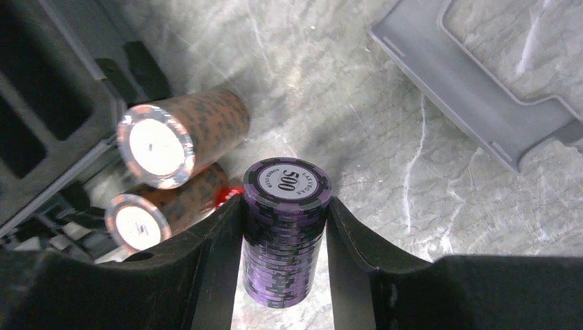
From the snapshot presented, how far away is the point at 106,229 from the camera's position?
0.751ft

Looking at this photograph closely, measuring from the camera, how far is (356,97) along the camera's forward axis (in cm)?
16.8

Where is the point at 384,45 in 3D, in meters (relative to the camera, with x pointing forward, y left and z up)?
(0.138, -0.041, 0.055)

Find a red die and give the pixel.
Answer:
[230,195]

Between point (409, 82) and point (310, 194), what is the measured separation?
0.085 meters

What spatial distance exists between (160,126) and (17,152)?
0.481ft

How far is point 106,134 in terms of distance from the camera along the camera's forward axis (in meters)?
0.160

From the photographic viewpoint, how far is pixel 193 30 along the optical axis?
7.11 inches

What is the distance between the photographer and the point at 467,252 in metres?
0.182

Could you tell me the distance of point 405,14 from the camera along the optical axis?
14.5 centimetres

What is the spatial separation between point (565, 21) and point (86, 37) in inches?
9.12

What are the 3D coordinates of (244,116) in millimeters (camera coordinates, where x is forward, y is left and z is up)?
(182, 32, 29)

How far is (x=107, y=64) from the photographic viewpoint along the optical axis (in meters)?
0.152

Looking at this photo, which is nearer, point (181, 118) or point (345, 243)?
point (345, 243)

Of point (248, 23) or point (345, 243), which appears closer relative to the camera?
point (345, 243)

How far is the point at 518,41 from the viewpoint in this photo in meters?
0.139

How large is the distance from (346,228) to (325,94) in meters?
0.094

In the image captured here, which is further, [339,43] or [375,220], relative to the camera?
[375,220]
